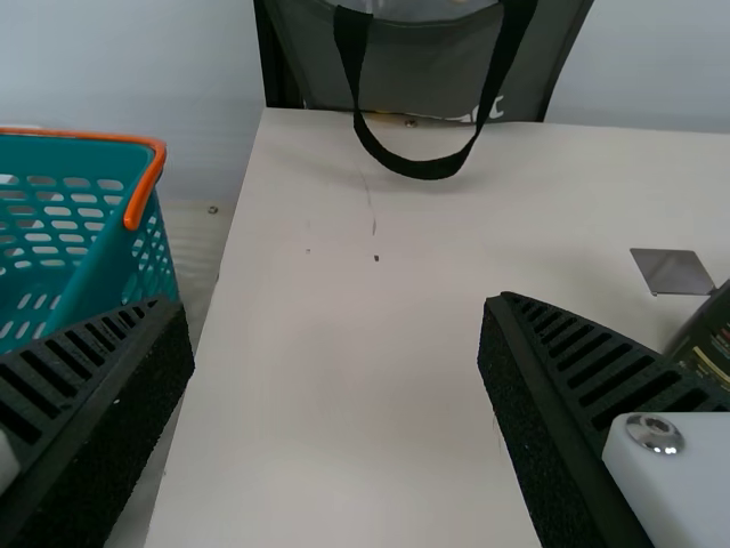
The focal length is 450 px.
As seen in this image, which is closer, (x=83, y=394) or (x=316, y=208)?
(x=83, y=394)

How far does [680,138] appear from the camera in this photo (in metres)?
0.521

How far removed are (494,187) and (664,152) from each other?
0.224 meters

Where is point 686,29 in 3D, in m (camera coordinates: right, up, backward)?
(0.459, 0.340, -0.631)

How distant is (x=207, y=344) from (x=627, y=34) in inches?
27.74

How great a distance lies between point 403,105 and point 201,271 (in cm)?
30.2

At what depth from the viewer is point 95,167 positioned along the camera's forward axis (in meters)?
0.410

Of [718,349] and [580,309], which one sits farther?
[580,309]

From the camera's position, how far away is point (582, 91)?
70.0 centimetres

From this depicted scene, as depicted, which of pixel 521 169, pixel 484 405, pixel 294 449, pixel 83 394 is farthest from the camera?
pixel 521 169

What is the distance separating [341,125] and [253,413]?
33.3 centimetres

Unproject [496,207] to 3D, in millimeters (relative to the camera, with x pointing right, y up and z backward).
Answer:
(126, 57, -426)

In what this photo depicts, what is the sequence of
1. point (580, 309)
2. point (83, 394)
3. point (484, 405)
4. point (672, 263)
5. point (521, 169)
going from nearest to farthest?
point (83, 394), point (484, 405), point (580, 309), point (672, 263), point (521, 169)

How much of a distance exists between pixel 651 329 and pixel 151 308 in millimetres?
366

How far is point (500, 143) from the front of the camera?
494 millimetres

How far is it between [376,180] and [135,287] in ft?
0.778

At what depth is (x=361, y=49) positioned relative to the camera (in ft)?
0.993

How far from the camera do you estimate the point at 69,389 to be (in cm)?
8.2

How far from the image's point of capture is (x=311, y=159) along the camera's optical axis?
0.457 m

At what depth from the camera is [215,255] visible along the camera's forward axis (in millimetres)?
553

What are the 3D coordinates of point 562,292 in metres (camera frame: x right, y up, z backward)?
(0.162, -0.021, -0.364)

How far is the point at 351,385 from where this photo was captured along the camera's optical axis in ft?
0.994

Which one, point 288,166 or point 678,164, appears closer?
point 288,166
